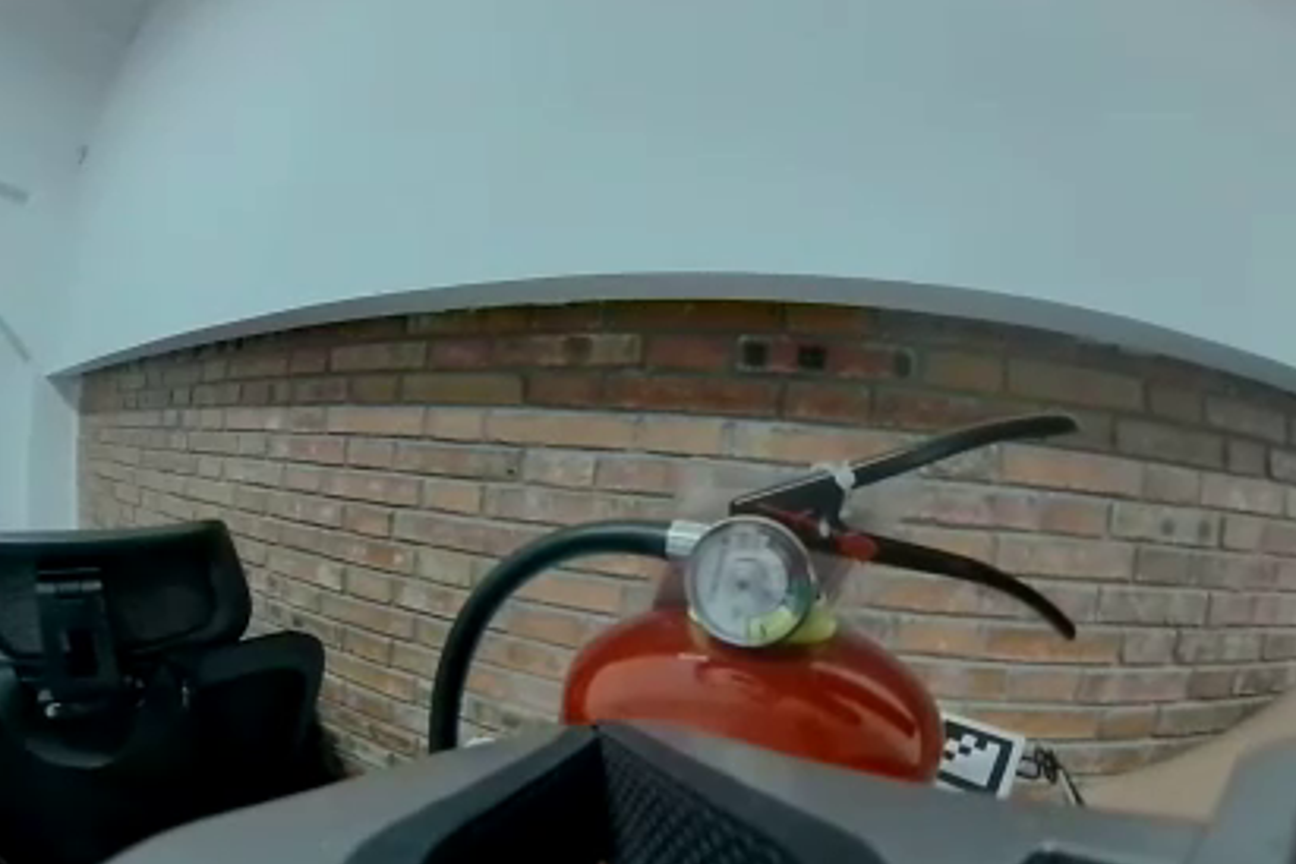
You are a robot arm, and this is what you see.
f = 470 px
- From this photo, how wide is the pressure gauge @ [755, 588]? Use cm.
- 3.6 centimetres.
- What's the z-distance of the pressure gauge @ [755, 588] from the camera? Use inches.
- 4.9 inches.
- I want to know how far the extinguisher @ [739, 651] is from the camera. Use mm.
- 129 millimetres.
